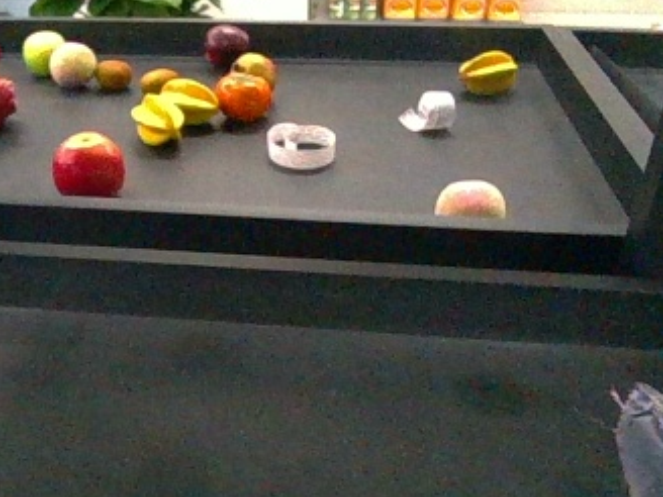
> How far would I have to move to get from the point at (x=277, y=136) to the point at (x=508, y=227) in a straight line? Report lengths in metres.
That's roughly 0.399 metres.
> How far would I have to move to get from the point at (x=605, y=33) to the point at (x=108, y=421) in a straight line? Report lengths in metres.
That's roughly 1.167 metres.
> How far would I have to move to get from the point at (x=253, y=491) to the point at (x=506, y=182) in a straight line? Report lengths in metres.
That's roughly 0.618 metres.
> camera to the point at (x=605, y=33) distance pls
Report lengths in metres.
The camera is 1.486 metres from the point at (x=605, y=33).
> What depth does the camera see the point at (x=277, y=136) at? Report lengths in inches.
Looks like 45.6 inches.
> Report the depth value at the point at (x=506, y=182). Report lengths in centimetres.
Roughly 111.4 centimetres from the viewpoint.
